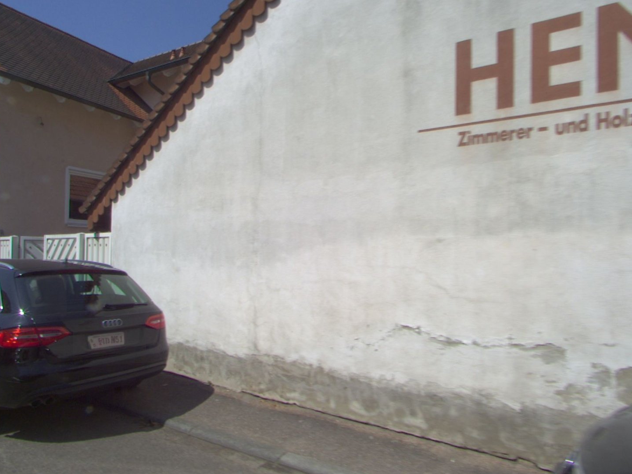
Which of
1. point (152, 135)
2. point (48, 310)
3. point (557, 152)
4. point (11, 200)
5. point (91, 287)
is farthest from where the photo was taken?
point (11, 200)

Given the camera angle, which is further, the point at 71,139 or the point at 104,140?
the point at 104,140

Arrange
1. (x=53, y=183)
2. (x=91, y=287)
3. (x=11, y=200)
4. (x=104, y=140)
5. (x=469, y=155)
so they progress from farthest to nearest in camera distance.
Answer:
(x=104, y=140) → (x=53, y=183) → (x=11, y=200) → (x=91, y=287) → (x=469, y=155)

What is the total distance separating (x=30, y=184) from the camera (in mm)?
9903

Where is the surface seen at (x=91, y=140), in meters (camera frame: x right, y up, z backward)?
(-5.86, 2.43, -11.20)

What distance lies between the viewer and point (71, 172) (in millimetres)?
10777

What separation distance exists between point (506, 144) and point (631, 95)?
2.65 ft

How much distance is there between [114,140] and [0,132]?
2800mm

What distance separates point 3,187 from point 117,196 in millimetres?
5166

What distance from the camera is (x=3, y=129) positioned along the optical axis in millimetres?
9434

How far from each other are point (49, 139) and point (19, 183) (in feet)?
4.24

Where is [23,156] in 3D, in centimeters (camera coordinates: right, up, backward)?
(-668, 177, -976)

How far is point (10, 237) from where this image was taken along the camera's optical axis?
28.9 feet

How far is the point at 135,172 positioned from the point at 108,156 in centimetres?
657

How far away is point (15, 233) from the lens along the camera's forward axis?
960cm

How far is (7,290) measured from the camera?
363cm

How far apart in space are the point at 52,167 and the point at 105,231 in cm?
485

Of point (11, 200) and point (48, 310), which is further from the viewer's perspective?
point (11, 200)

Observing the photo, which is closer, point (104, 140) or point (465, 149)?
point (465, 149)

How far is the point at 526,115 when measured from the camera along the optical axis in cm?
328

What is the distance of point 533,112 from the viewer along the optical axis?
3254mm

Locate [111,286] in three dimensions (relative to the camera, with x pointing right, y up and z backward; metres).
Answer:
(-2.48, -0.58, -5.18)

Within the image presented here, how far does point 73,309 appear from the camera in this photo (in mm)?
4518
